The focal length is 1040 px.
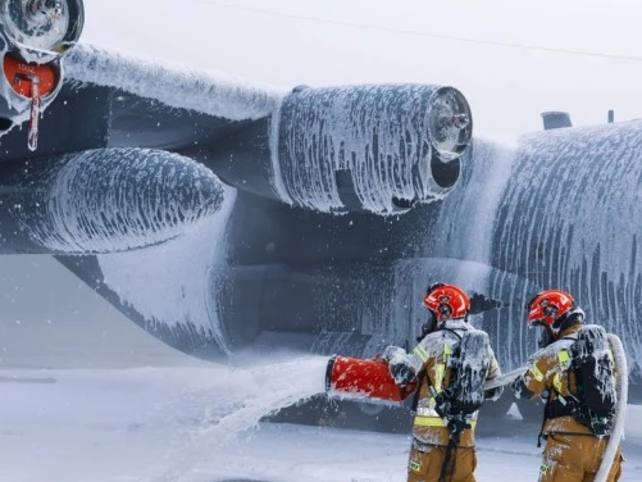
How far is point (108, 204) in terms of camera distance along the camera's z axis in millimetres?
9439

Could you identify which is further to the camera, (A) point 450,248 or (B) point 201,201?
(A) point 450,248

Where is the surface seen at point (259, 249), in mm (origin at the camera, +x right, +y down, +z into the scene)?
(-780, 105, 13178)

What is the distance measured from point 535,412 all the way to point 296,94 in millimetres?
6912

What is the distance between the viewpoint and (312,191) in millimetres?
10838

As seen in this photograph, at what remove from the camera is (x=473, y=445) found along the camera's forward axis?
6.11 m

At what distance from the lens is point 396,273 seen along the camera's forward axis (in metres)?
12.0

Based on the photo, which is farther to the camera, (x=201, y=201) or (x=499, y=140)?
(x=499, y=140)

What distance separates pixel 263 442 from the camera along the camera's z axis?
38.6 feet

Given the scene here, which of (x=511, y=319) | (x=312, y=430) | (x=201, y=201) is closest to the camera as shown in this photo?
(x=201, y=201)

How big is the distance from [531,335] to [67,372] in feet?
53.6

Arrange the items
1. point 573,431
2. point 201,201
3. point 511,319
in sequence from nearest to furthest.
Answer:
point 573,431
point 201,201
point 511,319

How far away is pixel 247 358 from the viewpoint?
13300mm

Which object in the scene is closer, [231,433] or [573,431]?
[573,431]

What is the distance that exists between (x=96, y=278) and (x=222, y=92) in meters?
4.83

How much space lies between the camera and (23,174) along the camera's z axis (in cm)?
1051

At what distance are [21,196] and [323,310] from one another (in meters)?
3.91

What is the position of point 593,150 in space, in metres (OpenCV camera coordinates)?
(2.93, -0.97, 11.36)

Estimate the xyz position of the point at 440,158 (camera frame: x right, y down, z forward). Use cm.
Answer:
(115, -79, 1011)

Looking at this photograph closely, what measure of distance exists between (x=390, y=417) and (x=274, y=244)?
9.12ft

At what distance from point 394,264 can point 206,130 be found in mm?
2643

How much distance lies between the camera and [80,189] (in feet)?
31.7

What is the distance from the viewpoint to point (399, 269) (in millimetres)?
12000
